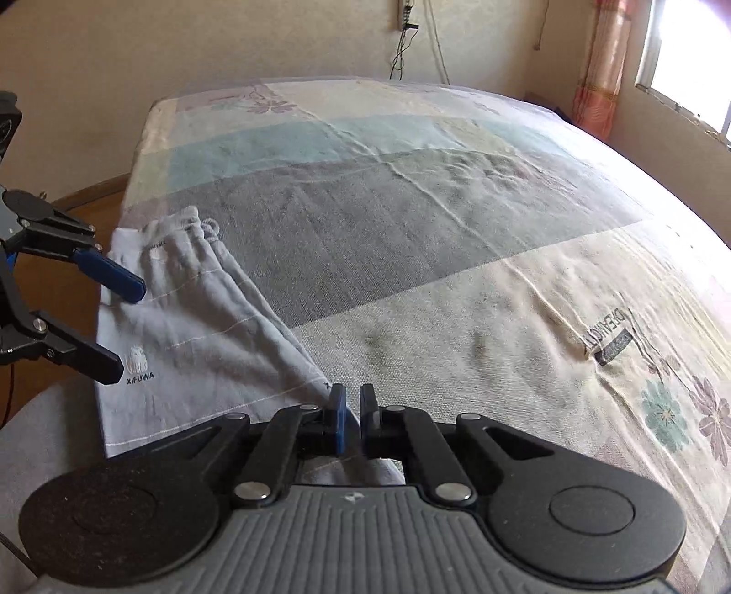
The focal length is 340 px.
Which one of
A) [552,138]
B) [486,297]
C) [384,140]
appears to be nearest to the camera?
[486,297]

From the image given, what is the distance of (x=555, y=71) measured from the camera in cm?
163.6

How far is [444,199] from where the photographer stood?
1.121ft

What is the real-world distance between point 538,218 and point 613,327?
164 millimetres

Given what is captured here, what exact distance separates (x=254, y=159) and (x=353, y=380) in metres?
0.329

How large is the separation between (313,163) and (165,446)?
0.382 m

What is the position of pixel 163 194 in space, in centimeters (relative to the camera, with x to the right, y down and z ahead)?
(-21.5, -13.4, 32.3)

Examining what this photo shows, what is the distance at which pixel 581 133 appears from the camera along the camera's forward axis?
1023 mm

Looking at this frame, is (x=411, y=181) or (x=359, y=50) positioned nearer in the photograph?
(x=411, y=181)

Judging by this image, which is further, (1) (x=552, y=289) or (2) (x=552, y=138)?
(2) (x=552, y=138)

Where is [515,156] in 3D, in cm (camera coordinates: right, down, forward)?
(28.2, -27.7, 50.3)

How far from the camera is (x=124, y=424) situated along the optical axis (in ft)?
0.493

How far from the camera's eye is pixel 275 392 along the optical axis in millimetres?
177

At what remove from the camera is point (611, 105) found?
4.681 feet

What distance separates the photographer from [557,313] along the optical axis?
0.243 metres

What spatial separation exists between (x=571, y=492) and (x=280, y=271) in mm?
231

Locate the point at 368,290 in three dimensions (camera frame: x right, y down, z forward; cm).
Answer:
(1.0, -1.6, 24.1)

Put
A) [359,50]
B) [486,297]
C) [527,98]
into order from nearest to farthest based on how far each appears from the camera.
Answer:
[486,297] → [359,50] → [527,98]

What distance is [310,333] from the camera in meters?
0.213

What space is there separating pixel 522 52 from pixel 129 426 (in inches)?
103.84

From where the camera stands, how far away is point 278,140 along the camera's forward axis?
43.3 centimetres

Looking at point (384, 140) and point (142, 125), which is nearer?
point (384, 140)

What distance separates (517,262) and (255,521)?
0.297 m
